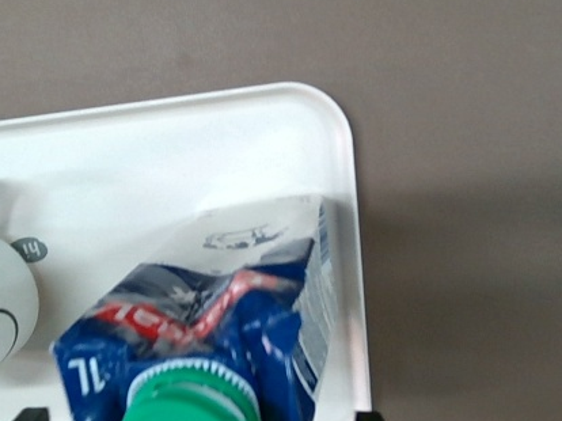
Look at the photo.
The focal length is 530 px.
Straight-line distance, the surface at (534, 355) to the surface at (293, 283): 22 cm.
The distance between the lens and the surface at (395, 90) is 29 cm.
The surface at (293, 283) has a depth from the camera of 14 cm.
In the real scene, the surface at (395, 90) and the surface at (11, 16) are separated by 22 cm, point to point.
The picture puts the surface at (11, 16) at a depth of 29 cm.
